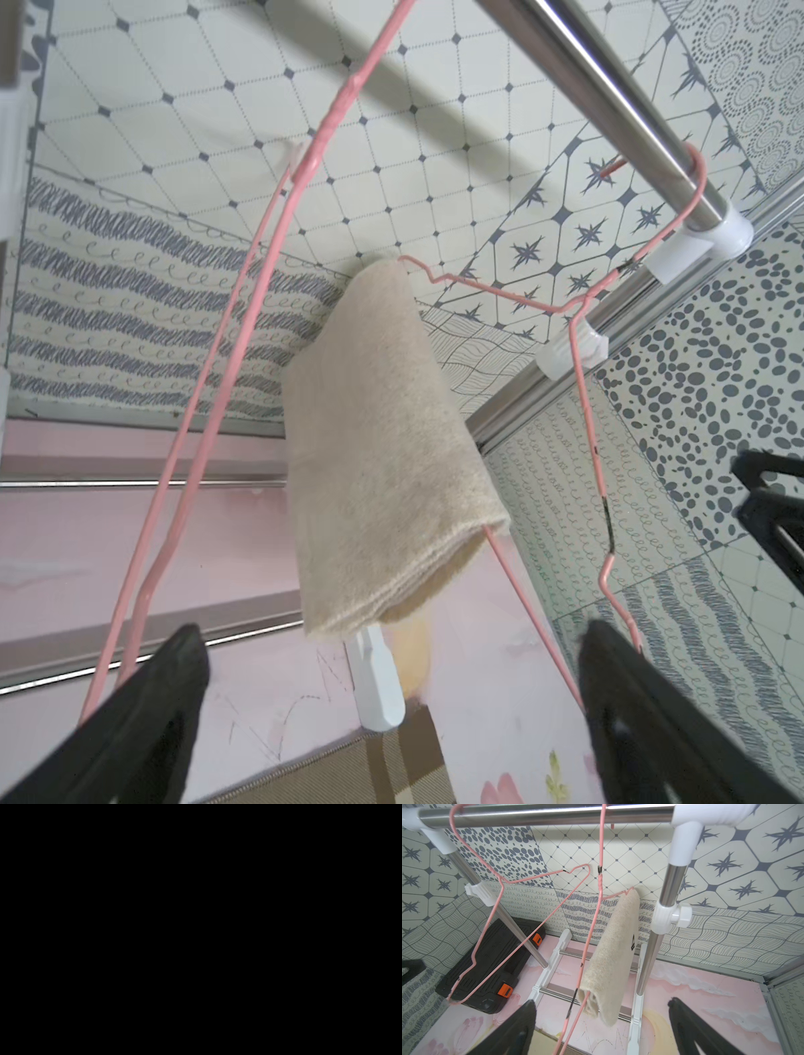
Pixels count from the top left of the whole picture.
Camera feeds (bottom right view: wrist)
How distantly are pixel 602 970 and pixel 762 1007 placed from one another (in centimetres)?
59.2

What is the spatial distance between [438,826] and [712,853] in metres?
0.486

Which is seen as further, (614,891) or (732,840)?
(614,891)

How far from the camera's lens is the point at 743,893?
34.3 cm

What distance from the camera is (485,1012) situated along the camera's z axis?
482mm

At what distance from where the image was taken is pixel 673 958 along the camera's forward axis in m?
0.602

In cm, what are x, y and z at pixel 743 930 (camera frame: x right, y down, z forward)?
(42.4, 1.0, 42.0)

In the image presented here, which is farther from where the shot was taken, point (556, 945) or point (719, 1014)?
point (556, 945)

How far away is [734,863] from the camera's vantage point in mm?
304

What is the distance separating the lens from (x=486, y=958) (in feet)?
1.939

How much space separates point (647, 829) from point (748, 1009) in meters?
0.611

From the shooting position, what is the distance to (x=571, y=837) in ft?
1.222

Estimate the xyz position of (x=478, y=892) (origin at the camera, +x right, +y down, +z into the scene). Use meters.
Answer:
(-0.255, -0.069, 0.292)

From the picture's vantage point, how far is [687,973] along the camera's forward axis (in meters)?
0.549

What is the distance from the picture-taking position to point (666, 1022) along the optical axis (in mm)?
458

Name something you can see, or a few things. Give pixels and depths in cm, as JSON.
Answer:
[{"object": "scarf", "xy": [612, 956], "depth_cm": 27.2}]

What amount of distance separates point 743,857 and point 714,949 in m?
0.321

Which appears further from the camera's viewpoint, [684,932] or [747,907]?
[684,932]
